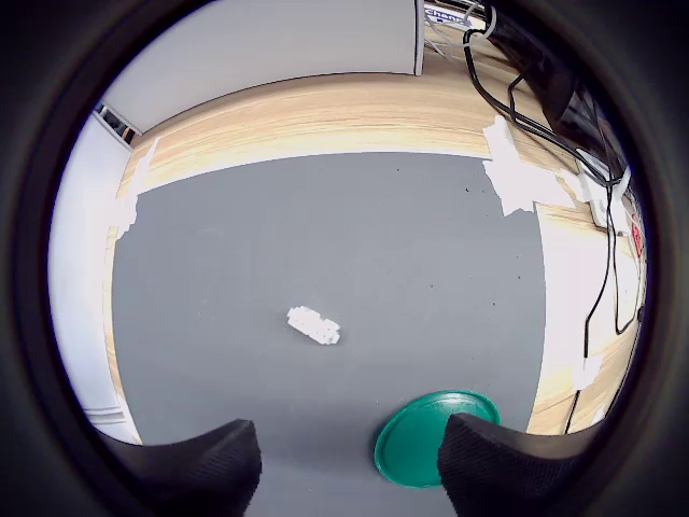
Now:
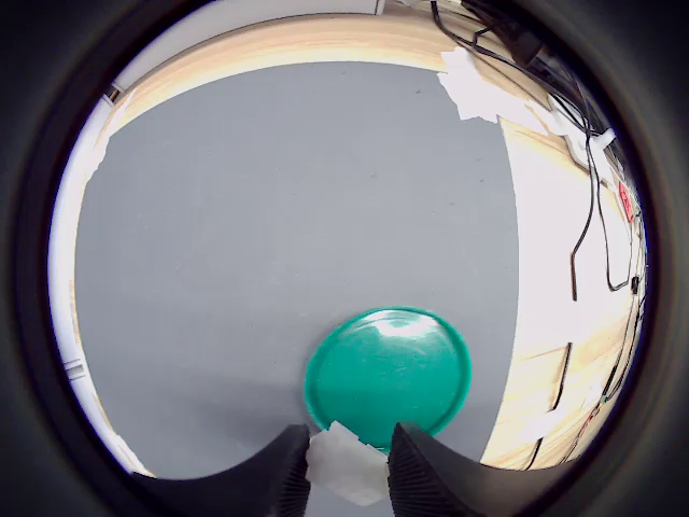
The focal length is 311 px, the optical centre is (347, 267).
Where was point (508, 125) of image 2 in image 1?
[543, 209]
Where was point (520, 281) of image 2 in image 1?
[543, 355]
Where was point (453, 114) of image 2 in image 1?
[498, 210]
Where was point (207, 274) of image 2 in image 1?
[286, 370]
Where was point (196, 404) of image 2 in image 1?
[270, 465]
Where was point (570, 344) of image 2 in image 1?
[578, 391]
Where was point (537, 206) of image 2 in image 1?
[562, 287]
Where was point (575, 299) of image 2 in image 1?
[586, 356]
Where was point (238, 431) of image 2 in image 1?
[309, 483]
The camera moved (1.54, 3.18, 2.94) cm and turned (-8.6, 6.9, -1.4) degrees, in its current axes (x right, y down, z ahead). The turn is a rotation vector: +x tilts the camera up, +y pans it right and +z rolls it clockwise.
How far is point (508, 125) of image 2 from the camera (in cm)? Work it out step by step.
Match in image 1: (543, 209)
Lens distortion: too large to triangulate
Depth ≈ 15.3 cm
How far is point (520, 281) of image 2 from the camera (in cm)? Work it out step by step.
Match in image 1: (543, 355)
Lens distortion: too large to triangulate
Depth ≈ 14.9 cm
